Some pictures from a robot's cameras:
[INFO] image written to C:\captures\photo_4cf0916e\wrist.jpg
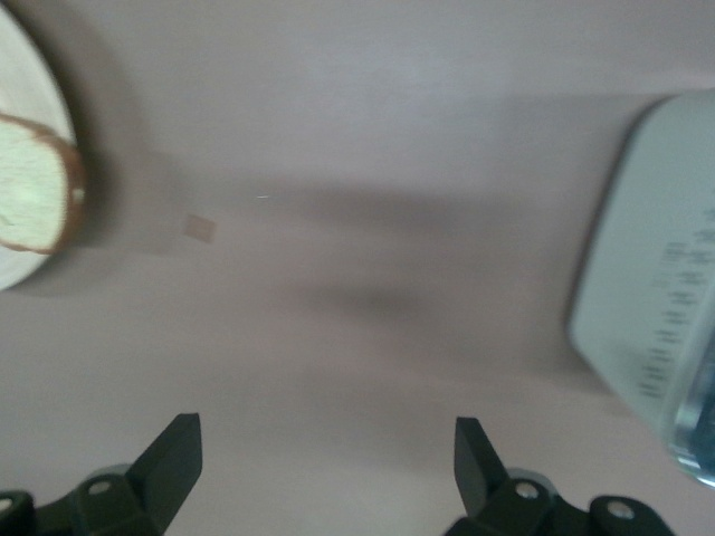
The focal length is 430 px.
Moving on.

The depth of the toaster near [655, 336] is 11.1 inches.
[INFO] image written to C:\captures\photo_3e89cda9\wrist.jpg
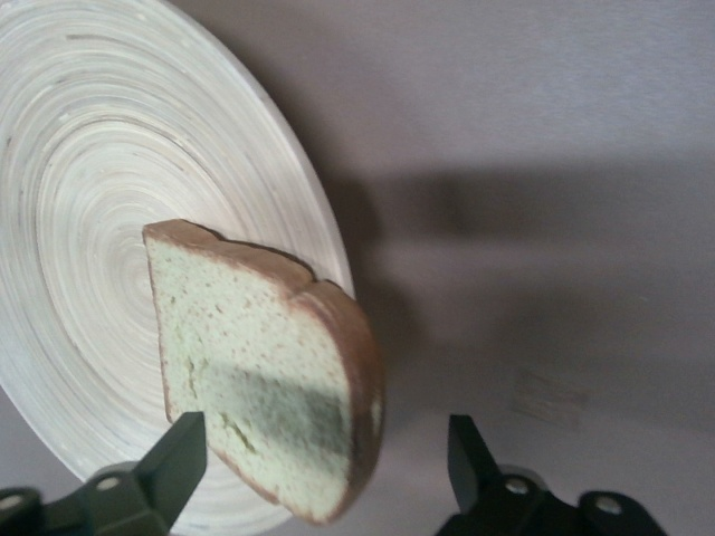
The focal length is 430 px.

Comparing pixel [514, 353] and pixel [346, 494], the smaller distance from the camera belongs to pixel [346, 494].
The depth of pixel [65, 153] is 9.5 inches.
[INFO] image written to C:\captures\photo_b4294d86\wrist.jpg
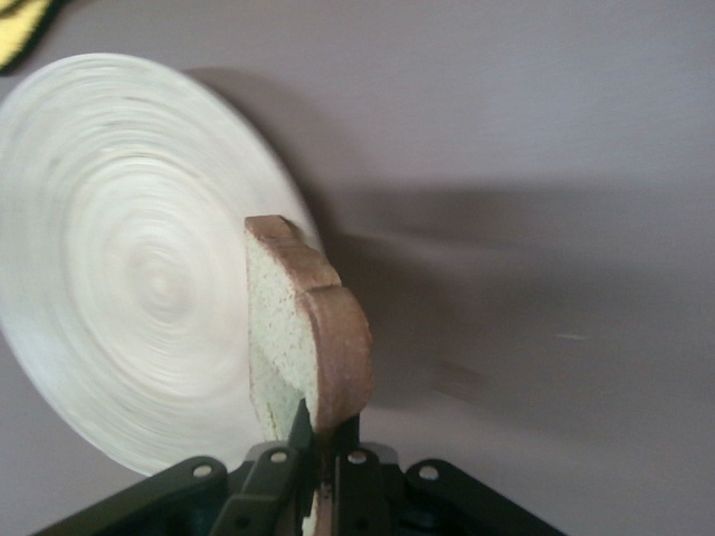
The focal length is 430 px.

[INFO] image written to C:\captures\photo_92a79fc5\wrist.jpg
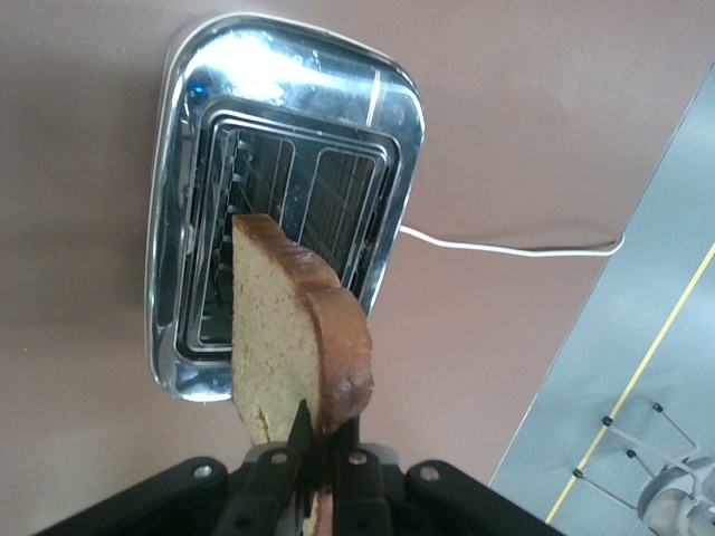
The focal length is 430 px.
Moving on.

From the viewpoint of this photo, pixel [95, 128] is 14.0 inches away.
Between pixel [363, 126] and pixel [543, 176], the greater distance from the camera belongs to pixel [543, 176].
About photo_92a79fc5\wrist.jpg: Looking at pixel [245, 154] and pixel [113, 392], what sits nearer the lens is pixel [245, 154].
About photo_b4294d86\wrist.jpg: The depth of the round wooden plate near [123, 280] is 13.1 inches.
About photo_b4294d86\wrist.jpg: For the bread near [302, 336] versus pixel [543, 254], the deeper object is pixel [543, 254].
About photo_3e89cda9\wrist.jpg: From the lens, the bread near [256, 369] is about 6.8 inches away.
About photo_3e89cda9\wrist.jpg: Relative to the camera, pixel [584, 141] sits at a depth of 6.1 inches.
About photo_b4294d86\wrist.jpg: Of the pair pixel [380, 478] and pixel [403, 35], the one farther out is pixel [403, 35].
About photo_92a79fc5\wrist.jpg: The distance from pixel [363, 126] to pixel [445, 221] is 12.2 inches.
